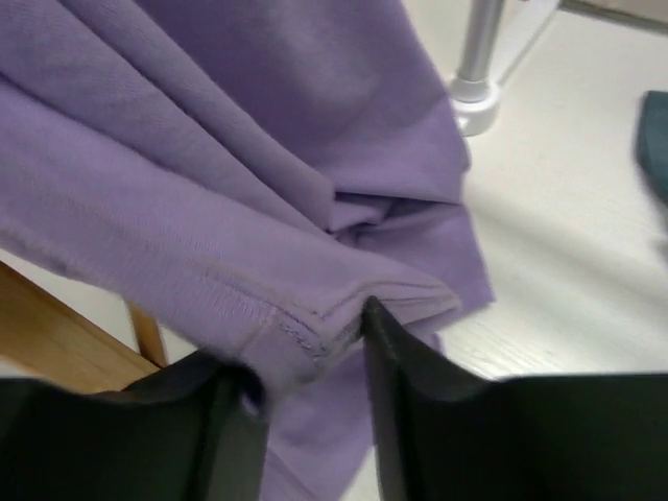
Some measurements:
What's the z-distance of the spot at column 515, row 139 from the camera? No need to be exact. 37 centimetres
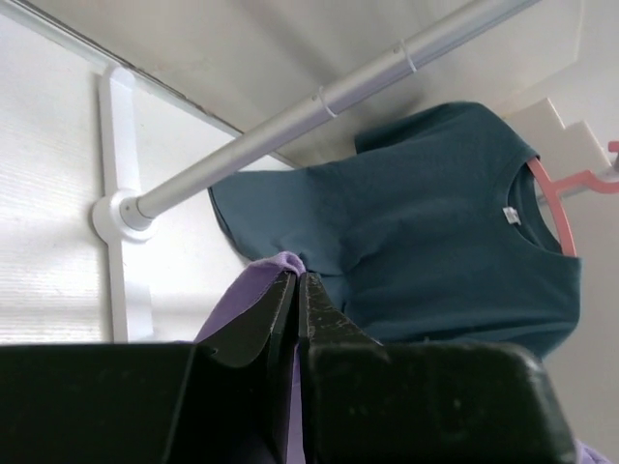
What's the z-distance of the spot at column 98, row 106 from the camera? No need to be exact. 42 centimetres
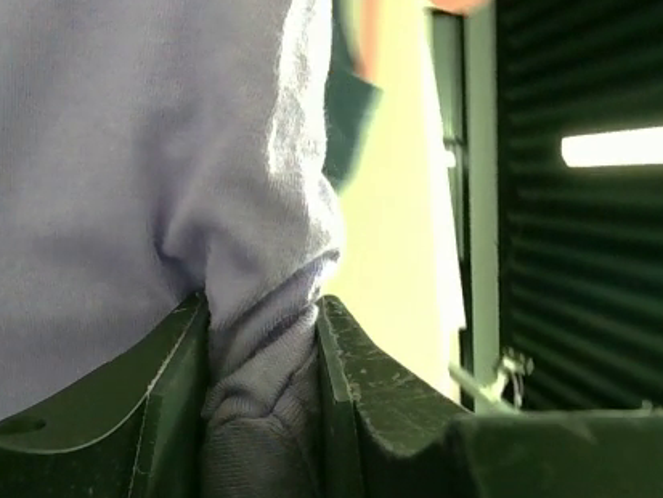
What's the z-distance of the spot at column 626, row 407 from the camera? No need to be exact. 305 centimetres
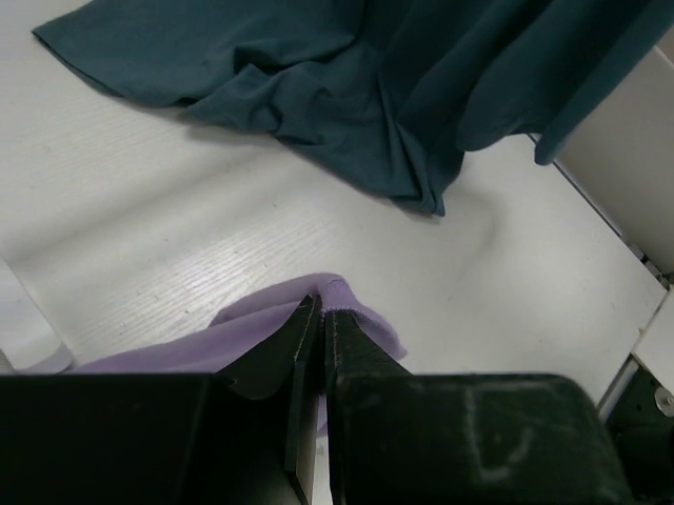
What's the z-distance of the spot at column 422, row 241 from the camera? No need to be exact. 43 centimetres
